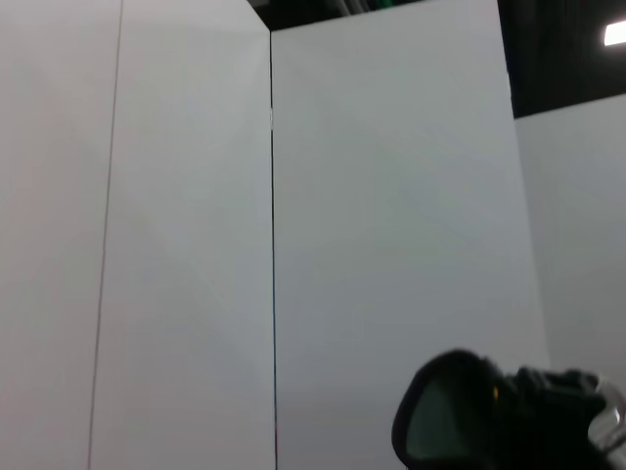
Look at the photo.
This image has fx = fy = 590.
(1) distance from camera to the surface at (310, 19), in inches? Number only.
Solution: 143.5
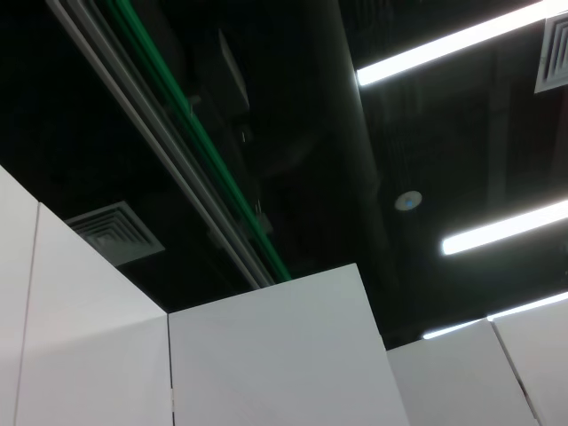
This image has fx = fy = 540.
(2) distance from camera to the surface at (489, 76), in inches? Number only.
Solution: 135.4
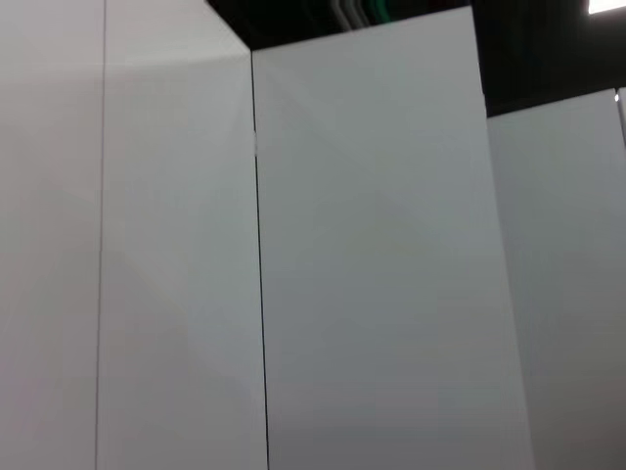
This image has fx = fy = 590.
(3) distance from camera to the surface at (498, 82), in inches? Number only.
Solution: 190.7
